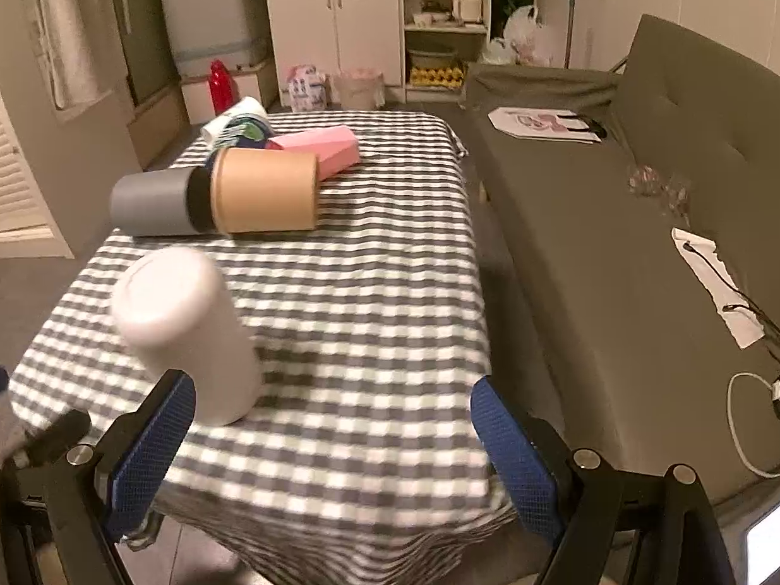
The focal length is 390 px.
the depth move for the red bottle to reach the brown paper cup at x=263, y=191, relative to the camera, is closer
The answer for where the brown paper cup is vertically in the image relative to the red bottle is down.
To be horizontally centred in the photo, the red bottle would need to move right.
